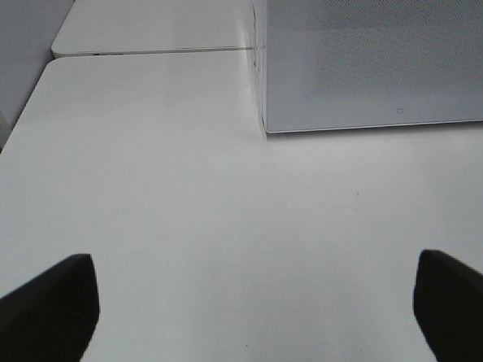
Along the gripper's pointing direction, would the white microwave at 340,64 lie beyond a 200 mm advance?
yes
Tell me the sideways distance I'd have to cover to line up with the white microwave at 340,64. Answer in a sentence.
The left/right displacement of the white microwave at 340,64 relative to the tool tip is 97 mm right.
